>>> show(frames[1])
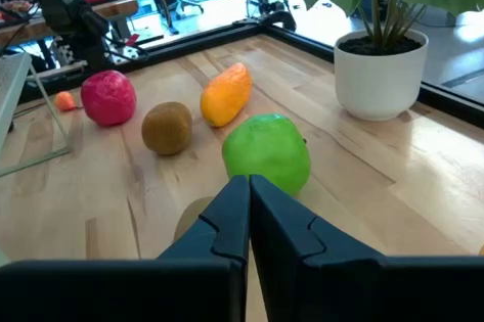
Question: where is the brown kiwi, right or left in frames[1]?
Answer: Left

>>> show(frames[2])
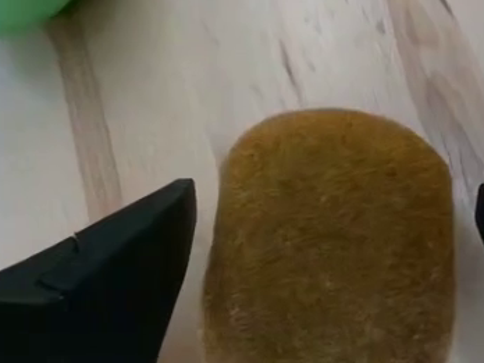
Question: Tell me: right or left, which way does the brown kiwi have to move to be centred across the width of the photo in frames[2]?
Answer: Left

